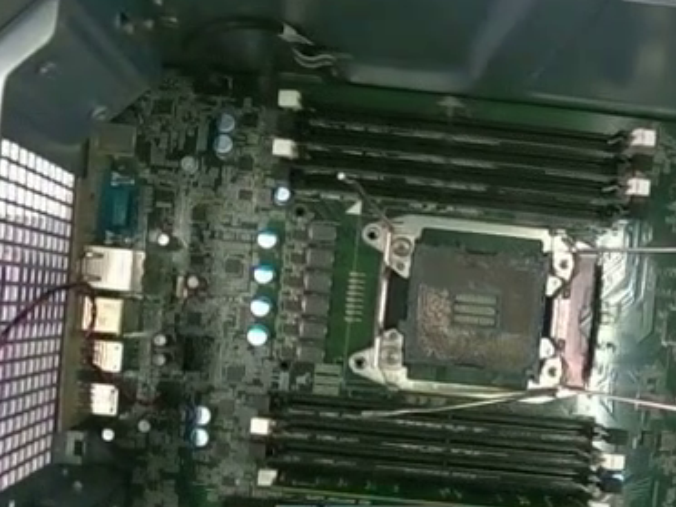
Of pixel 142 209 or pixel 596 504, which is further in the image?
pixel 142 209

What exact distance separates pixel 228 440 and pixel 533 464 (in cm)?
13.4

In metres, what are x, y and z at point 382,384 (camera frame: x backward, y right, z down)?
(-0.310, 0.019, 0.057)

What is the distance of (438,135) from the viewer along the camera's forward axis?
31.8cm

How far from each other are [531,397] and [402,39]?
6.24 inches

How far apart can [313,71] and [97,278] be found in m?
0.124

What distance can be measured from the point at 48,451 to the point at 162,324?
0.072 meters

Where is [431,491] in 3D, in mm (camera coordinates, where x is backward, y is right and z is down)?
(-301, 40, 102)

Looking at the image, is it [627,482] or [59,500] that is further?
[627,482]

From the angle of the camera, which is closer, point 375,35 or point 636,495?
point 375,35

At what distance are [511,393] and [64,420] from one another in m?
0.187

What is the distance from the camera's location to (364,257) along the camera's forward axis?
1.032 feet

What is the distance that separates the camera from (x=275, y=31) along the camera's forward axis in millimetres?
271

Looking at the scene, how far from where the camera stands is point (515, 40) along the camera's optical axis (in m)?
0.258

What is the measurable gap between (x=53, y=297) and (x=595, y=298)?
223 mm

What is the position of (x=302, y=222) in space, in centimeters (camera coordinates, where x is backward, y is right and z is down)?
(-31.6, -1.5, -1.3)

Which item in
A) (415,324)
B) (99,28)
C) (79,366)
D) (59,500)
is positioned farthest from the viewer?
(415,324)

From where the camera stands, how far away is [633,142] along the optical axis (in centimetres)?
30.4

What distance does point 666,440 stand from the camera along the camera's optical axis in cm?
30.8

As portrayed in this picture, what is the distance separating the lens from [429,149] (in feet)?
1.040

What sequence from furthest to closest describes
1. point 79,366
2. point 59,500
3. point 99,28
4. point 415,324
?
1. point 415,324
2. point 79,366
3. point 59,500
4. point 99,28

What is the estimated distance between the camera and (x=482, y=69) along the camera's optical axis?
290 mm

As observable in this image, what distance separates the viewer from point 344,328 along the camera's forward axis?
312mm
